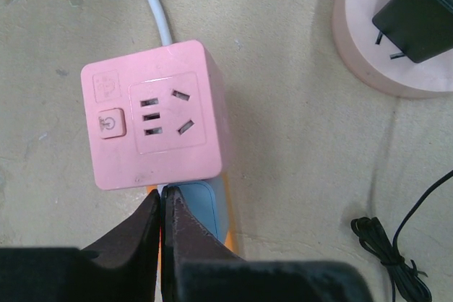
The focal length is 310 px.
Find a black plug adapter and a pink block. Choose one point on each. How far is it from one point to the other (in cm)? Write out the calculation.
Black plug adapter: at (430, 19), depth ≈ 13.1 cm
Pink block: at (158, 84), depth ≈ 13.2 cm
Offset in the image plane ≈ 11.9 cm
Depth offset = 13.2 - 13.1 = 0.1 cm
Straight-line distance = sqrt(offset in the image plane^2 + depth offset^2) = sqrt(11.9^2 + 0.1^2) = 11.9 cm
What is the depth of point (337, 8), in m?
0.18
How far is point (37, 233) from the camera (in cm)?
25.6
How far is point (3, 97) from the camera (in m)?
0.26
